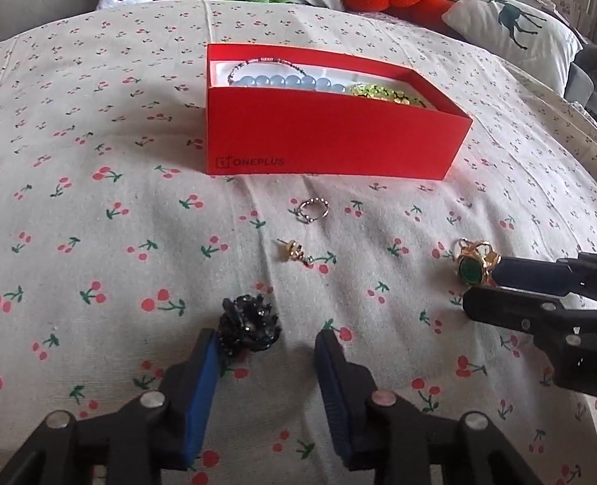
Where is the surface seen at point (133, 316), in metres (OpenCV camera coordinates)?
(-0.062, 0.028, 0.108)

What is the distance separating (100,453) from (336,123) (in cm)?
17.2

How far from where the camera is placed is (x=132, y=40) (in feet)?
0.913

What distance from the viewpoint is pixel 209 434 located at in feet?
0.277

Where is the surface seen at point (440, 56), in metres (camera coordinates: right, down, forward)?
(0.239, -0.304, 0.424)

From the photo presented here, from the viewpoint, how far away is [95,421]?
0.059 m

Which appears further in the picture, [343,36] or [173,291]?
[343,36]

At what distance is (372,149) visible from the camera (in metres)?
0.181

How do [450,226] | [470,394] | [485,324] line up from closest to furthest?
[470,394], [485,324], [450,226]

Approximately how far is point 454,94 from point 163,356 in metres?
0.442

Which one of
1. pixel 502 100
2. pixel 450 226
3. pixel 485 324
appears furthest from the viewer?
pixel 502 100

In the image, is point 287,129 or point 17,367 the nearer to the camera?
point 17,367

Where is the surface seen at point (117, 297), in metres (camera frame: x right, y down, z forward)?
(-0.071, 0.021, 0.111)

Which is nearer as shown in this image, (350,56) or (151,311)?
(151,311)

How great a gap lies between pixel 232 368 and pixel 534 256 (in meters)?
0.202

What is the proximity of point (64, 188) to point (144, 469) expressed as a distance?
151 millimetres

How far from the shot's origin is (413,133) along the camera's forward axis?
0.177 metres

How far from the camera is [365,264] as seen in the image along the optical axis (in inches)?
5.85

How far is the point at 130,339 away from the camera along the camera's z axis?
0.102 meters

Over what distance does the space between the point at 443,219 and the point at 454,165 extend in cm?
7.4

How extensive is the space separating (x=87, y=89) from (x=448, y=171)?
0.302 m

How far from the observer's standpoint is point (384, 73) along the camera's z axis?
0.745 ft

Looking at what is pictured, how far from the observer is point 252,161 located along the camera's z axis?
17.1 centimetres
